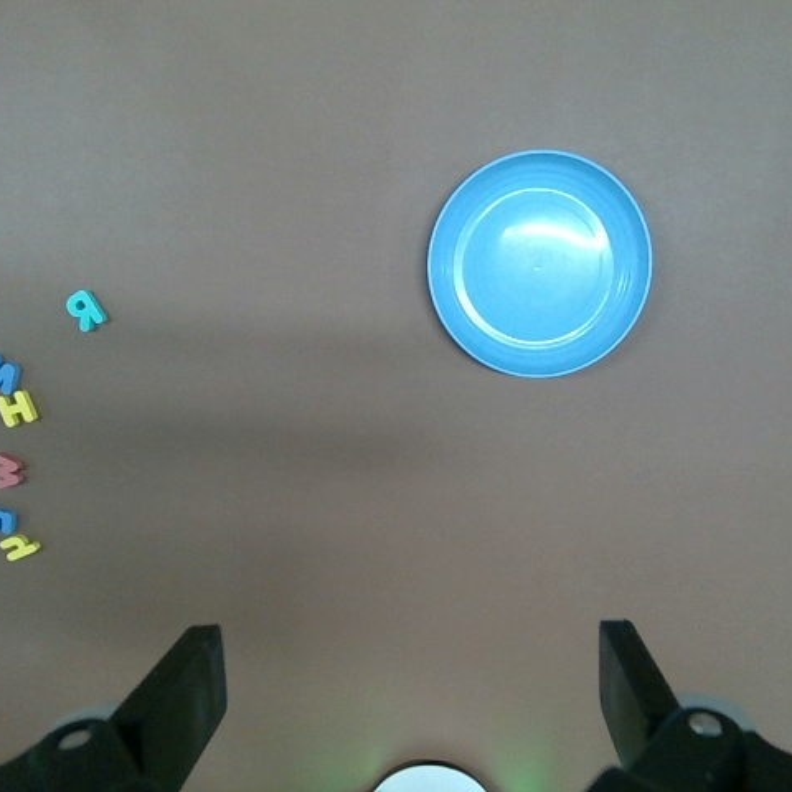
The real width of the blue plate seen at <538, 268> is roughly 20 cm.
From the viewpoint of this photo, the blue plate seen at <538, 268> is 58 cm away.
